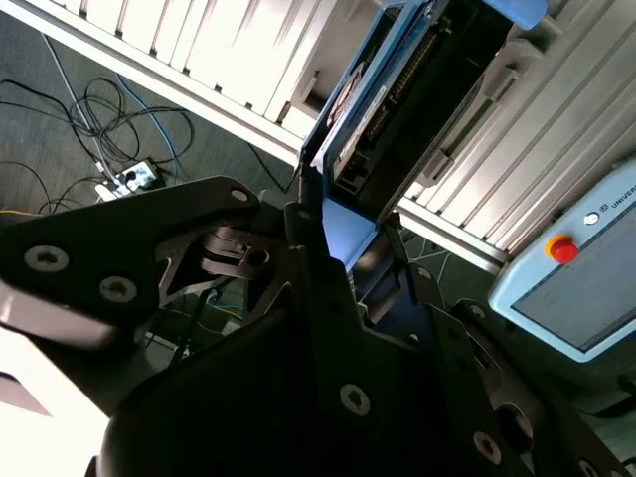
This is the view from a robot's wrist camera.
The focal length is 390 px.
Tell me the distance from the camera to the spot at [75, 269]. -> 6.6 cm
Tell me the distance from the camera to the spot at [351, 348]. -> 7.5 cm
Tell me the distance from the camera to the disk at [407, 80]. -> 12.1 cm
